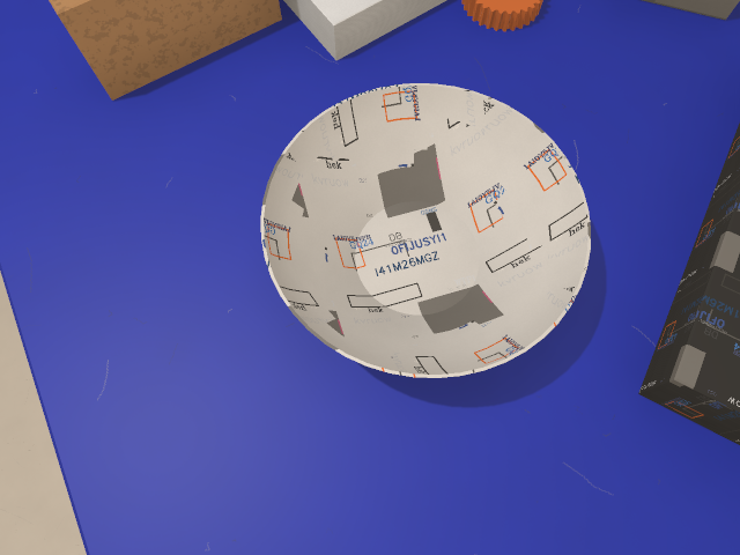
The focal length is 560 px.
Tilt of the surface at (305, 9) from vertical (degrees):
0°
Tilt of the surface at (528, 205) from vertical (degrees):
42°
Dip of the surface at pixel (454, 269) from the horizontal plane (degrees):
0°
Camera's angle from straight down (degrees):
22°
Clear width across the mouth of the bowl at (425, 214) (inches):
5 inches
